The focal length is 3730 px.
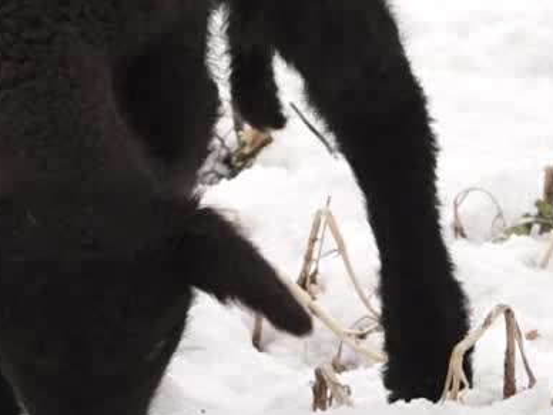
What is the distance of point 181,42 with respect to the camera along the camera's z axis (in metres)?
8.77

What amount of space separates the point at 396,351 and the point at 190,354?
0.60m

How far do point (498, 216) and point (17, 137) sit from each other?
459 centimetres

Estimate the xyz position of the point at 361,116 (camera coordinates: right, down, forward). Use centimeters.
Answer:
(24, -25, 1041)

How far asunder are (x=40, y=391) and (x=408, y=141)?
330cm

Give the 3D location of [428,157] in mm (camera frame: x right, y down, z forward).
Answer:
(429, -141, 10565)

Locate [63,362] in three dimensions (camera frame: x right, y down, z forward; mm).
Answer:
(-413, 301, 7215)

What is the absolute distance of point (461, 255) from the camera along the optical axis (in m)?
11.4

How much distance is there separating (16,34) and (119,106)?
2.60 feet

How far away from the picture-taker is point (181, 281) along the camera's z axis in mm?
7399

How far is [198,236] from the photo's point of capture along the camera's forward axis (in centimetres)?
727

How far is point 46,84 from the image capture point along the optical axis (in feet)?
24.9

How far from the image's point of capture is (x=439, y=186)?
12.0m

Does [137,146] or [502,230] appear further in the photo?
[502,230]

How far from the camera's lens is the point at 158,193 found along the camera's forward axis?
7446 millimetres

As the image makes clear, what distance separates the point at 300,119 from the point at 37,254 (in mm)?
5877

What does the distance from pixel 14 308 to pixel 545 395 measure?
2446 mm

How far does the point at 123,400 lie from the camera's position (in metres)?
7.37

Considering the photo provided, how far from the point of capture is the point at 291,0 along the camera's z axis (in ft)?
32.6
